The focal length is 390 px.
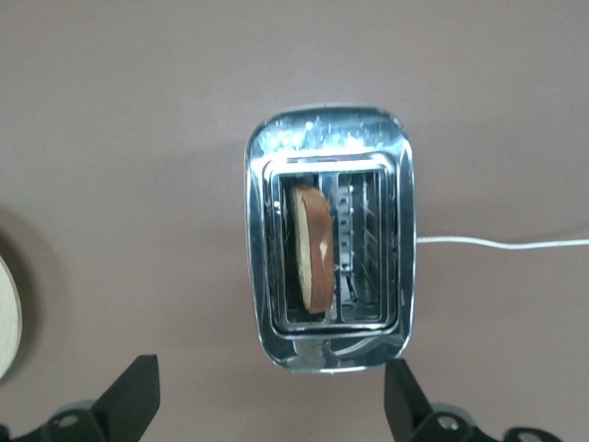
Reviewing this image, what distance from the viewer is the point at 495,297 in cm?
53.5

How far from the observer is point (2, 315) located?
538mm

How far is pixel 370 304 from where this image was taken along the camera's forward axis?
372 mm

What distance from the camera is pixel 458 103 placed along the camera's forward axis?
50.1 centimetres

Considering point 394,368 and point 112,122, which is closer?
point 394,368

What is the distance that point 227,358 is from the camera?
56.2 cm

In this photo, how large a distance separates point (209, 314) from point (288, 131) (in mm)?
326

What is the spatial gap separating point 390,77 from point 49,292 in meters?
0.566

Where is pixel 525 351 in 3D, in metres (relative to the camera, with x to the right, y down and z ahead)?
(0.336, 0.189, 0.544)

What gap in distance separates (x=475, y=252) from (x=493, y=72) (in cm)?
24.1

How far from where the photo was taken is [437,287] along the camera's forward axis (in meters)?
0.536

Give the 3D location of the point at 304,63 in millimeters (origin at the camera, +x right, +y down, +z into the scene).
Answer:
(13, -206, 502)

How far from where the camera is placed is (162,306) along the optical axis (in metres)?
0.555

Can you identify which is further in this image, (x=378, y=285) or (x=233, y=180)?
(x=233, y=180)

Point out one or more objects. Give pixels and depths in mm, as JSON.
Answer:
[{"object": "bread", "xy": [311, 249], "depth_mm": 301}, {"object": "toaster", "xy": [329, 142], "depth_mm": 334}]

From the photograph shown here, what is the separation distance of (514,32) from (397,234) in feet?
1.138

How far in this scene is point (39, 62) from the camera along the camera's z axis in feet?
1.688
